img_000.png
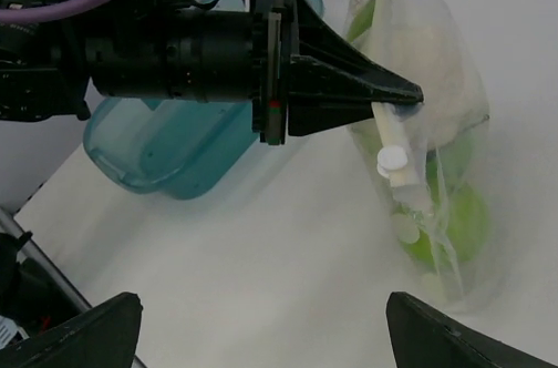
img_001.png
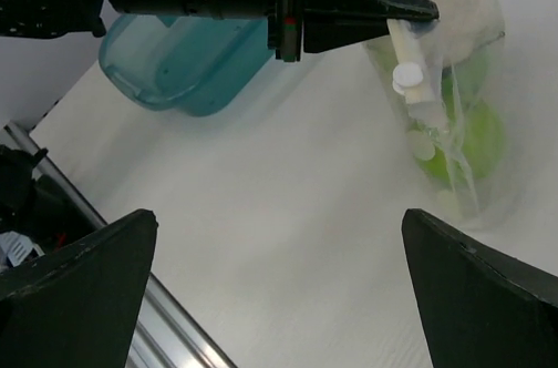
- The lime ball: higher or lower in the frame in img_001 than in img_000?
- Higher.
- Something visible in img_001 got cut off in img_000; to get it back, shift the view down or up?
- Down.
